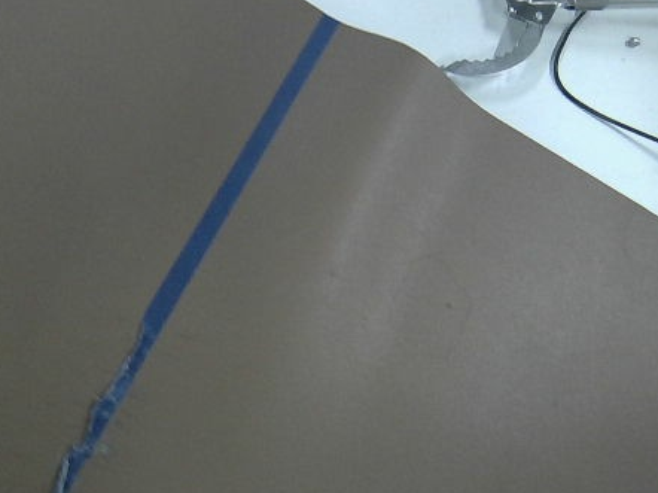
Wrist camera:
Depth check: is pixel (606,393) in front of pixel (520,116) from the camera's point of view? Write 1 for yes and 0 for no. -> 1
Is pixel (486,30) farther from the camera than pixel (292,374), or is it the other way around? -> pixel (486,30)
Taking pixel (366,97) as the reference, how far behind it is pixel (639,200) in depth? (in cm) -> 17.6 cm
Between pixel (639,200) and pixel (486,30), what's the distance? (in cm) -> 17.8 cm
